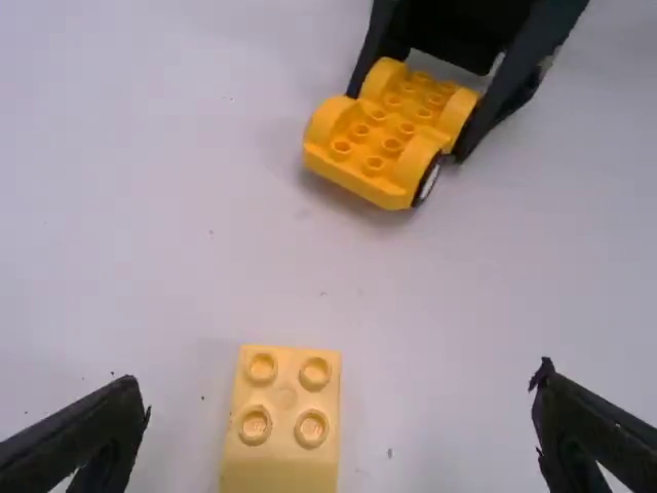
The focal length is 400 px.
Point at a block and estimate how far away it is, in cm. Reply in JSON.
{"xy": [279, 476], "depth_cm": 10.7}
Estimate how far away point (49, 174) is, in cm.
17.6
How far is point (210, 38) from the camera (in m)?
0.252
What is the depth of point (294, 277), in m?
0.164
